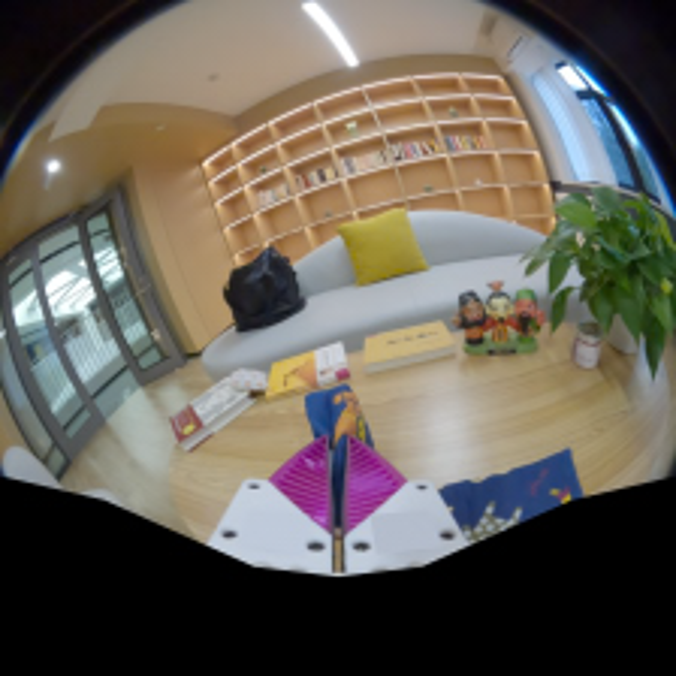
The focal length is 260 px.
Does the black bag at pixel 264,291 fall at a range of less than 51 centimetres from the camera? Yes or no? No
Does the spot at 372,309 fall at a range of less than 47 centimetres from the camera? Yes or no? No
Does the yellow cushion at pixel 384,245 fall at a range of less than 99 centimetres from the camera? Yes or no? No
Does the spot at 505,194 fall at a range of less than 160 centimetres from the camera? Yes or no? No
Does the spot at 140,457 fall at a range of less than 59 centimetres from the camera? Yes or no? No
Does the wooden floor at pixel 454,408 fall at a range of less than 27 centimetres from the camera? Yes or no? No
